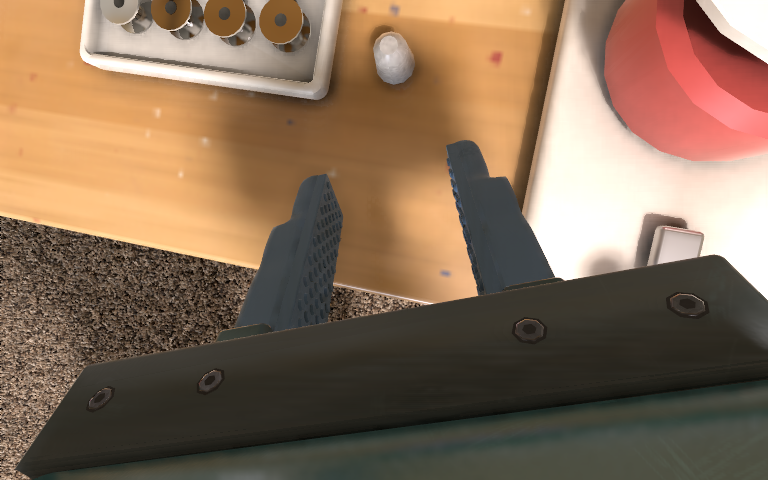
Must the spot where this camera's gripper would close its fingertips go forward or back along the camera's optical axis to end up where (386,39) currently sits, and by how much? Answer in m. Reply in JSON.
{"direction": "forward", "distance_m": 0.023}

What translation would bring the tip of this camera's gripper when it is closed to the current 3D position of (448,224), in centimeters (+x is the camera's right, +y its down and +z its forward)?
(2.8, 1.4, 4.5)

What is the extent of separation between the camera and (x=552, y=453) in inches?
1.75

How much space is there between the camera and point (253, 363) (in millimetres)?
67

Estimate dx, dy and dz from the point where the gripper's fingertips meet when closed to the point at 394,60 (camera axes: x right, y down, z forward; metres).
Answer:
(0.002, -0.056, 0.026)

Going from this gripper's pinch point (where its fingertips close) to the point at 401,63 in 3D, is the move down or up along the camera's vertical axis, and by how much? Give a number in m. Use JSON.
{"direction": "up", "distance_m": 0.056}

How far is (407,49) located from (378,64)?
1.4cm

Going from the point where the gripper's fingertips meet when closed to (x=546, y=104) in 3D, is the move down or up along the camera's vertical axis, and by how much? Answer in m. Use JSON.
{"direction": "up", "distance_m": 0.037}

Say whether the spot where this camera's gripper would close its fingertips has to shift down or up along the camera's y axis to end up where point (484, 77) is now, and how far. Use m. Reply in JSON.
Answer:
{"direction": "up", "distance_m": 0.054}

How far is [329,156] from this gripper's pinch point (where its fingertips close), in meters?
0.064

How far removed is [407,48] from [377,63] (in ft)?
0.048

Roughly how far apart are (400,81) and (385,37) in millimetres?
24

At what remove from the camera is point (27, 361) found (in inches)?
45.13

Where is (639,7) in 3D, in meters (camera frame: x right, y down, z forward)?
(0.081, -0.074, 0.131)

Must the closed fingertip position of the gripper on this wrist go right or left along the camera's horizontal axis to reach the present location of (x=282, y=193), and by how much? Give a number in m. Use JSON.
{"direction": "left", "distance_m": 0.055}

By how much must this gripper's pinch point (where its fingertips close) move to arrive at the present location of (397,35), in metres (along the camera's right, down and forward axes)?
(0.003, -0.067, 0.025)

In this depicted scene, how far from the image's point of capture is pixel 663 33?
0.389 ft

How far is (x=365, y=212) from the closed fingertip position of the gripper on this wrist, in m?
0.053

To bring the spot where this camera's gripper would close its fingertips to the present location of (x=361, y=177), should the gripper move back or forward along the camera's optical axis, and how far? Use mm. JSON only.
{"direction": "forward", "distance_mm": 51}

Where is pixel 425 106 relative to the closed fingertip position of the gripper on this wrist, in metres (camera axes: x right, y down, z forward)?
(0.017, -0.042, 0.044)
